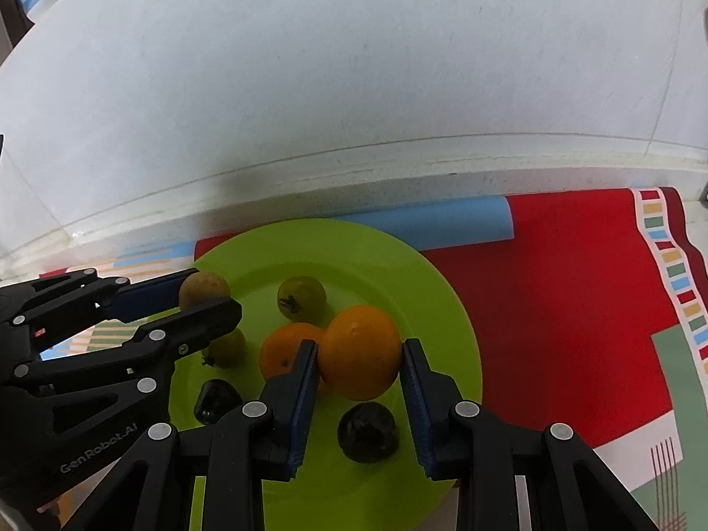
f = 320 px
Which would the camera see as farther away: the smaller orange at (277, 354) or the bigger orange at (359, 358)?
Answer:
The smaller orange
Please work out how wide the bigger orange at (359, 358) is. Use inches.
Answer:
1.1 inches
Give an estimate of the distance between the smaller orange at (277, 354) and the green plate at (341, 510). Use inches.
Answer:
3.3 inches
